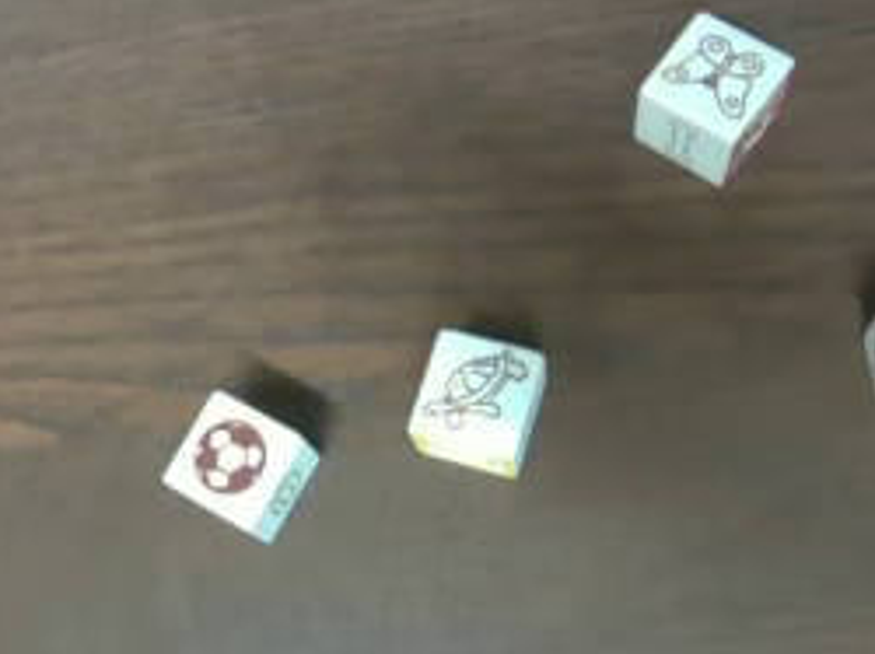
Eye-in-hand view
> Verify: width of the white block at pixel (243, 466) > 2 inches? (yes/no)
No.
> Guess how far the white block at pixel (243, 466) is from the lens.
~31.5 centimeters.
